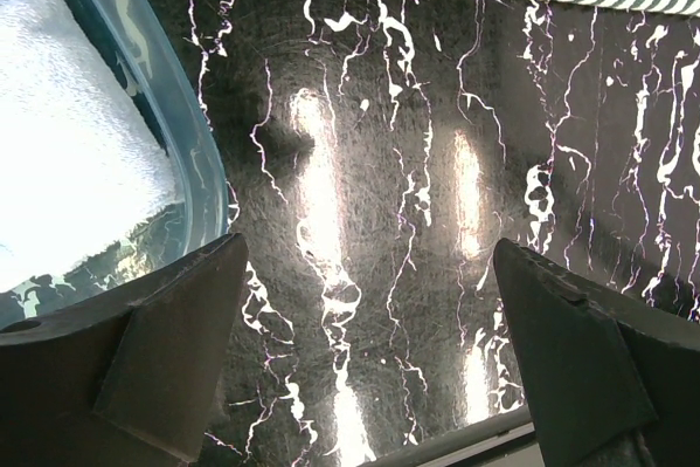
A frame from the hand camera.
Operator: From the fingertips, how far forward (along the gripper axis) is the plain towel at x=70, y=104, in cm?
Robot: ~5.4 cm
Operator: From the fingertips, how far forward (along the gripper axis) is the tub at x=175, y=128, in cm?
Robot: ~4.7 cm
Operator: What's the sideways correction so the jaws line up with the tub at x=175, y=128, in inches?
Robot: left: 2.9 in
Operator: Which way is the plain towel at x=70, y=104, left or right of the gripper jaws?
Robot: left
